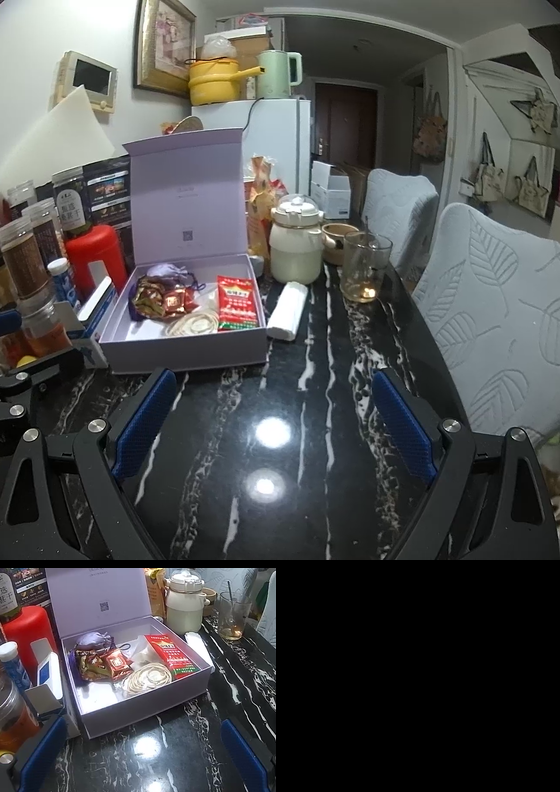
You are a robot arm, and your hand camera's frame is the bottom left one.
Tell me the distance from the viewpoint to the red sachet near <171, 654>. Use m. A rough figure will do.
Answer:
around 0.36 m
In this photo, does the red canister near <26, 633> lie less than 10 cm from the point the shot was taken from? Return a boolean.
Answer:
false
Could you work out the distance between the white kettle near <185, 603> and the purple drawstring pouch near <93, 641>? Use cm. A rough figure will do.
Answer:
around 22 cm
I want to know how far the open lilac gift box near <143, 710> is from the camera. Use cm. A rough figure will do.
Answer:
around 30 cm
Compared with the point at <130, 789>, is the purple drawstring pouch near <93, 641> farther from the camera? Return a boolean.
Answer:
true
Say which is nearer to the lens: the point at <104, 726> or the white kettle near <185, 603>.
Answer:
the point at <104, 726>
